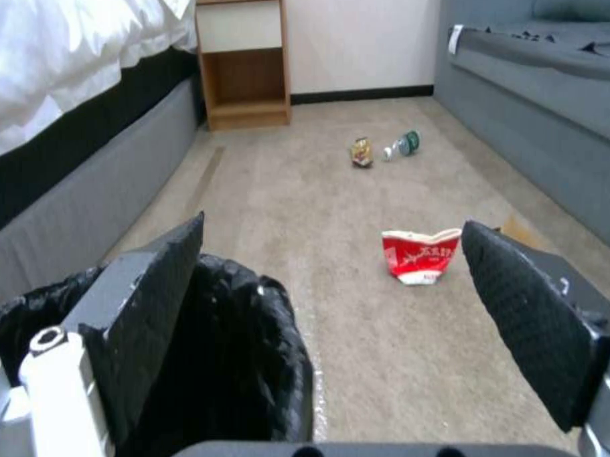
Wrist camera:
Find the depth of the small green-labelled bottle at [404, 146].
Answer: Somewhere near 47.7 in.
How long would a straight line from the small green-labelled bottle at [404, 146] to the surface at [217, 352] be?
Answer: 41.4 in
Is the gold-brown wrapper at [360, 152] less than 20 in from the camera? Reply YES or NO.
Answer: NO
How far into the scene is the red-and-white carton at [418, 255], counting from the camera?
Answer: 27.4 in from the camera.
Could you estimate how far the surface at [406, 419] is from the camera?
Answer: The camera is 18.9 in from the surface at [406, 419].
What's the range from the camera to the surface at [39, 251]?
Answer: Maybe 25.5 in.
